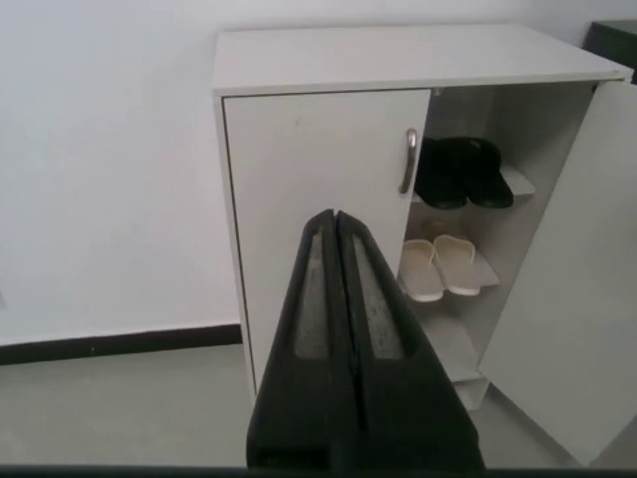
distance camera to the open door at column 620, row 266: 619 mm
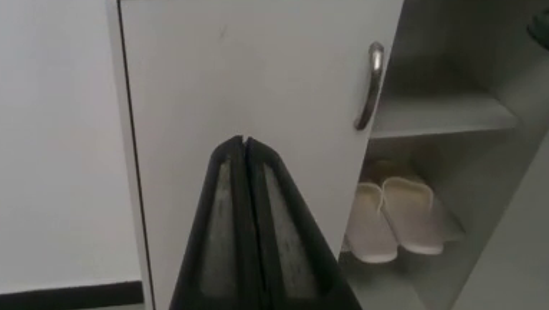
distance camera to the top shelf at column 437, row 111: 670 mm
